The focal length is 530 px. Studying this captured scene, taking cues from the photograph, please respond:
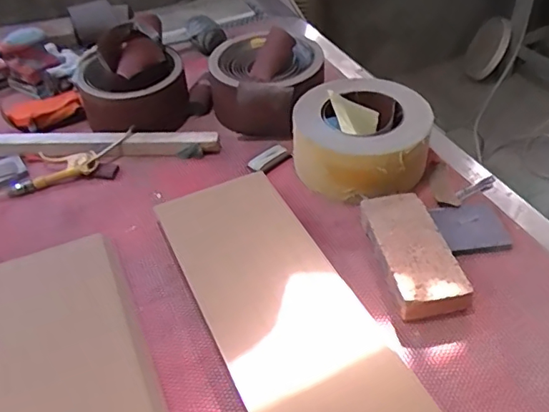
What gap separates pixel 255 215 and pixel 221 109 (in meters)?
0.302

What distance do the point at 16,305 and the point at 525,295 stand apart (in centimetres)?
76.8

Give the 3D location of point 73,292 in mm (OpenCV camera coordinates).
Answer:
(-311, 134, 824)

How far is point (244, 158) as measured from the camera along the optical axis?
106.3 centimetres

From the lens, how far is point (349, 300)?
755 mm

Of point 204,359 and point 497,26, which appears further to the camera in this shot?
point 497,26

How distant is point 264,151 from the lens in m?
1.052

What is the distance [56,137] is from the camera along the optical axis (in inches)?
40.68

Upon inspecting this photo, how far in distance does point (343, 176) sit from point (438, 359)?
0.348 metres

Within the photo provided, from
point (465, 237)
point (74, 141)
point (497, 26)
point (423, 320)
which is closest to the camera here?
point (423, 320)

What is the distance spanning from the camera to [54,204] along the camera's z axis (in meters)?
0.987

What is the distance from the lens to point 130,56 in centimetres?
107.5

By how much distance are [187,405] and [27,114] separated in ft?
2.260

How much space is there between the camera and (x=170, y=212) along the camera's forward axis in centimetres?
91.3

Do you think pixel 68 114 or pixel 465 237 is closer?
pixel 465 237

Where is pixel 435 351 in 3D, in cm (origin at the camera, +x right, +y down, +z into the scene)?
(22.5, 20.3, 74.5)

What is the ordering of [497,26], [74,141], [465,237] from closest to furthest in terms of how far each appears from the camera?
1. [465,237]
2. [74,141]
3. [497,26]

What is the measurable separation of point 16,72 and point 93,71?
0.193 m

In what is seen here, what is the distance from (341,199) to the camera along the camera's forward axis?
0.962 metres

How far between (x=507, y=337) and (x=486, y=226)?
0.711 ft

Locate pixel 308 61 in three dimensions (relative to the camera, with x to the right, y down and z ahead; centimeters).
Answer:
(7.3, -31.1, 114.7)

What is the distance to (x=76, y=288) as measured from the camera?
82.8 centimetres
